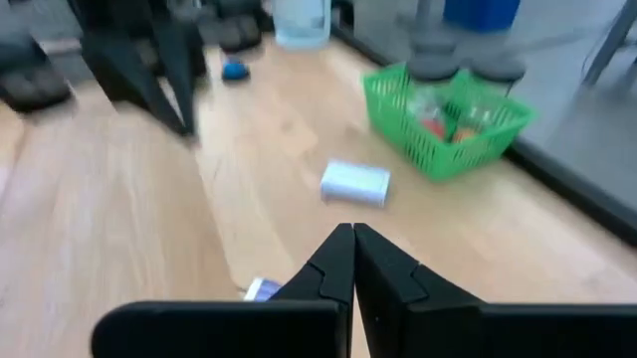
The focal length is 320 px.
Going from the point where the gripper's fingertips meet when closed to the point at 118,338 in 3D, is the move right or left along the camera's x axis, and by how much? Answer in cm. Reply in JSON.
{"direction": "left", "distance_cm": 3.3}

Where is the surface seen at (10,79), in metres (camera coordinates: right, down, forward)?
(-0.193, -0.063, 0.200)

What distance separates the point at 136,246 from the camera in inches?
10.90

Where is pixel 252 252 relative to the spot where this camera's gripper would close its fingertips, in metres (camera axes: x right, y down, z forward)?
(-0.068, 0.041, 0.160)

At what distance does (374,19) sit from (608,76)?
1792 millimetres

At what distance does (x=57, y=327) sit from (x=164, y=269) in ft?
0.251

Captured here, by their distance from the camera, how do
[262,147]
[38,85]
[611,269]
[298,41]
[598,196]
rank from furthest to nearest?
[298,41] → [262,147] → [598,196] → [611,269] → [38,85]

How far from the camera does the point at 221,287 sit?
9.72 inches

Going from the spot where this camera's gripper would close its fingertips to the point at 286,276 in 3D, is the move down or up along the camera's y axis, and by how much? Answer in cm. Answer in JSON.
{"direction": "down", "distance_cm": 5.7}

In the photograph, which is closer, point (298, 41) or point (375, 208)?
point (375, 208)

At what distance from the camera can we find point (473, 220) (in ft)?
0.938

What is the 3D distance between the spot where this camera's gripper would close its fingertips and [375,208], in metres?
0.196

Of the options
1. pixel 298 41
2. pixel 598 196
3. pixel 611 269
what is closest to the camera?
pixel 611 269

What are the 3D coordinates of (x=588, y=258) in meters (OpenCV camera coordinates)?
(0.212, 0.061, 0.254)

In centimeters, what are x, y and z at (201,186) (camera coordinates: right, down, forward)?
(-12.2, 0.6, 32.9)

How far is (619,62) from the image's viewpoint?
215.0 centimetres

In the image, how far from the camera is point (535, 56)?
7.478 feet

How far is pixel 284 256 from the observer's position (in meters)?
0.266

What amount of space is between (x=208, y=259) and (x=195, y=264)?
0.035ft

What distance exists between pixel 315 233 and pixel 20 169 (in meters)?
0.342

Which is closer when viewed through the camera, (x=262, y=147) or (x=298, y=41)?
(x=262, y=147)

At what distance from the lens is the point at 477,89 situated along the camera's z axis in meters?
0.314

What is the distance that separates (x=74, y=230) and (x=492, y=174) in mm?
403

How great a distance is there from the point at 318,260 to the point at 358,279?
0.060 ft

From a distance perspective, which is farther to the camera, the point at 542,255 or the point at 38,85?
the point at 542,255

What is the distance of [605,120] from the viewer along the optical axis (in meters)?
1.695

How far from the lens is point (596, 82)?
6.515 ft
